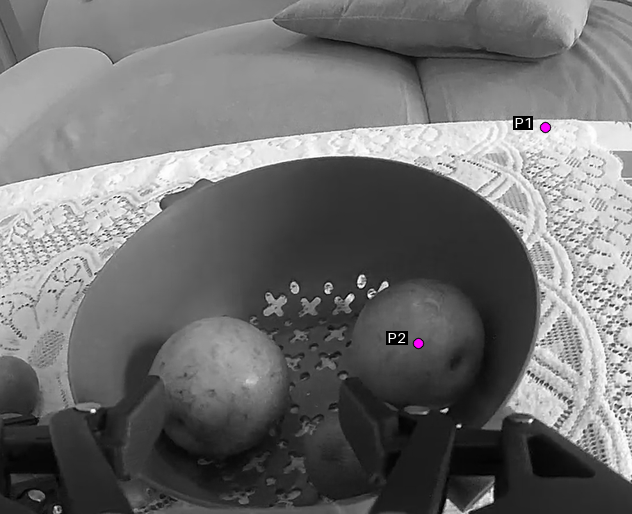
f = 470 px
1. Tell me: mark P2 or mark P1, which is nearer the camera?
Mark P2
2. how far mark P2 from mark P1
34.2 cm
